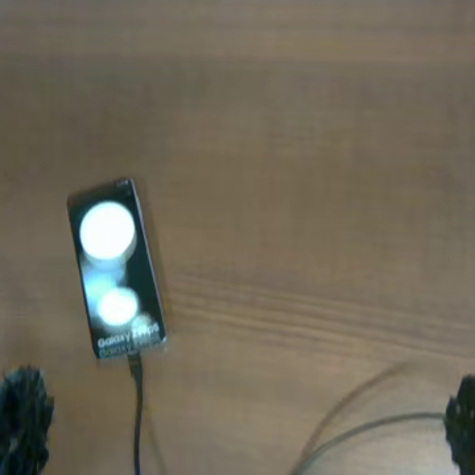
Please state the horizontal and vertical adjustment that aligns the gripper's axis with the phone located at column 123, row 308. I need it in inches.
left 4.8, then down 6.0
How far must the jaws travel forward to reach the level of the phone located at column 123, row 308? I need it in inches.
10.2
